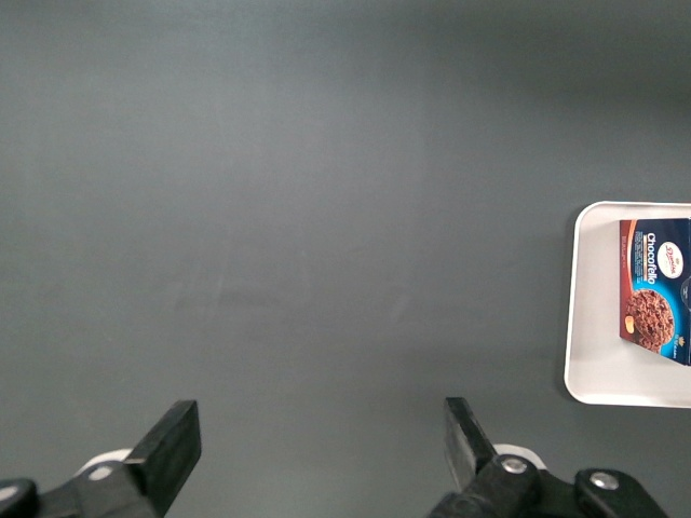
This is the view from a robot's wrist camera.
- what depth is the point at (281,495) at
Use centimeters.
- It's roughly 57.7 cm from the lens.
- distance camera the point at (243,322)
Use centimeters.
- Close to 56.2 cm.
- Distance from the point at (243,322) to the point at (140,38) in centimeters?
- Around 39.3 cm.
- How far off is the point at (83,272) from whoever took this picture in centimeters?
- Around 56.5 cm.
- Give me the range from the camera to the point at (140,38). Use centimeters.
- That's 53.9 cm.
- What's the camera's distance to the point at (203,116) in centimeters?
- Depth: 54.4 cm.
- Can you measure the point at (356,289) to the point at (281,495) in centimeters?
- Somewhere around 30.6 cm.
